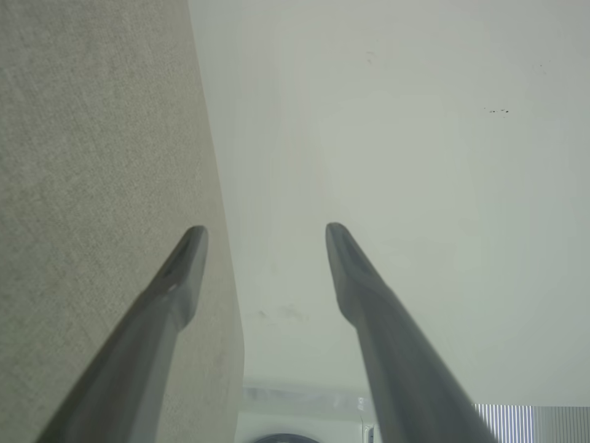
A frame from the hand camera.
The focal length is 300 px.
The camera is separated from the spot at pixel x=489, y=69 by 53 centimeters.
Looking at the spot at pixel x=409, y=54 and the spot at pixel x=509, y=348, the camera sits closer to the spot at pixel x=409, y=54.
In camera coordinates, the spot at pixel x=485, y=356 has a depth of 87 centimeters.
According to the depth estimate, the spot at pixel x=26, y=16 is 11 centimeters from the camera.
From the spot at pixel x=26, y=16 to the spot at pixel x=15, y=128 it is 5 centimeters.
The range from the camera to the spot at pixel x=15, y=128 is 11 centimeters.
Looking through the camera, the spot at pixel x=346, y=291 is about 9 centimeters away.
